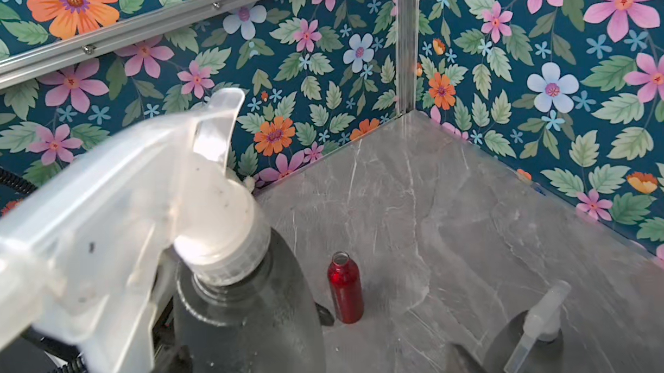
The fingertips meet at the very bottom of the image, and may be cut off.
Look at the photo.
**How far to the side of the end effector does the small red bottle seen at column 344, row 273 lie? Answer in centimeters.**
Something like 5.3 centimeters right.

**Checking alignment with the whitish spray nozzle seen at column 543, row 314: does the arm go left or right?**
It's right for the whitish spray nozzle seen at column 543, row 314.

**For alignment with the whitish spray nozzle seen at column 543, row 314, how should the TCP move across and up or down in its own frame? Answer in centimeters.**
The in-plane displacement from the gripper axis to the whitish spray nozzle seen at column 543, row 314 amounts to 22.5 centimeters right and 19.2 centimeters down.

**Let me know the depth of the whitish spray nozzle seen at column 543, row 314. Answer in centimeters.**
The whitish spray nozzle seen at column 543, row 314 sits about 34.9 centimeters away.

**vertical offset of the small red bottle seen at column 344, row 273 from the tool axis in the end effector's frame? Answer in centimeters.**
The up/down offset of the small red bottle seen at column 344, row 273 from the tool axis, in the gripper's frame, is 28.1 centimeters down.

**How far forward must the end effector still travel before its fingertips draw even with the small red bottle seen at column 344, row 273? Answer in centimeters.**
Something like 33.5 centimeters.

